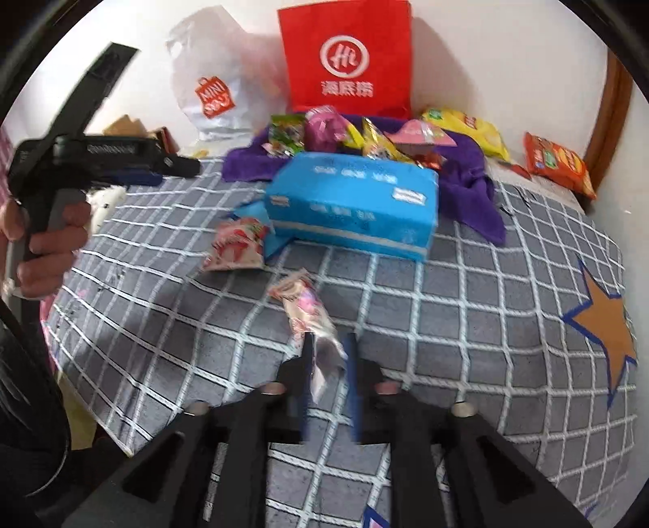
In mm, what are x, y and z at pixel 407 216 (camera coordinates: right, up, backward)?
(60, 46, -183)

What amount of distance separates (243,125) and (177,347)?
0.46 metres

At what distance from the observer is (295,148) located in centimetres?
29.6

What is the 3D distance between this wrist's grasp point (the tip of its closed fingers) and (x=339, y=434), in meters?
0.07

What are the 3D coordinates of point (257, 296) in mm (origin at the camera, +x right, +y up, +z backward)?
(-63, -18, -213)

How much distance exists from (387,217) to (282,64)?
505 millimetres

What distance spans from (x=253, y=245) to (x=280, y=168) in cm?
12.1

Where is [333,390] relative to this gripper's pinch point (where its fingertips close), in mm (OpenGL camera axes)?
(1, -41, -29)

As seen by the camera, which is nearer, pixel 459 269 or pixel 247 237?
pixel 459 269

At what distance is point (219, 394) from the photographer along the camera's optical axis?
0.535 ft

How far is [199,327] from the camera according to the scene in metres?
0.19

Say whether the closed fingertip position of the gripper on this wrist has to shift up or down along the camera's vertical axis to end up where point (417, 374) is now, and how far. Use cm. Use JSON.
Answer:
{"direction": "down", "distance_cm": 3.1}

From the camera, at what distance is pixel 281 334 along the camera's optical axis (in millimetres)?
181

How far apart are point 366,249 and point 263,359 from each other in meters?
0.13

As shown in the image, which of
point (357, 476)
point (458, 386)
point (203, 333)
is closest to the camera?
point (357, 476)

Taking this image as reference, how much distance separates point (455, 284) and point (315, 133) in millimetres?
264

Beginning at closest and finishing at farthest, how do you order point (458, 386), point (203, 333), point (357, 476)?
point (357, 476) → point (458, 386) → point (203, 333)

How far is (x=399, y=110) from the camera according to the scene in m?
0.35

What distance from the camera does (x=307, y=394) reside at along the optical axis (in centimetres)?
8.0

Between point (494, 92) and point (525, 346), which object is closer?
point (525, 346)

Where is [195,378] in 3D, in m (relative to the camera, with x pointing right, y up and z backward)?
(-0.109, -0.083, -0.170)

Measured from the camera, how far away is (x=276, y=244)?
24.9cm

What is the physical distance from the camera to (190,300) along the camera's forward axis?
209 mm

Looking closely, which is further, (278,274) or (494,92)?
(494,92)

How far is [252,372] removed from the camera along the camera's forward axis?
0.558 ft

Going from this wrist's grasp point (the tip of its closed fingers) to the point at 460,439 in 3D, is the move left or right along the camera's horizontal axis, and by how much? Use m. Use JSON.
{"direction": "right", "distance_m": 0.036}

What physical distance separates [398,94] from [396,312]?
1.207 ft
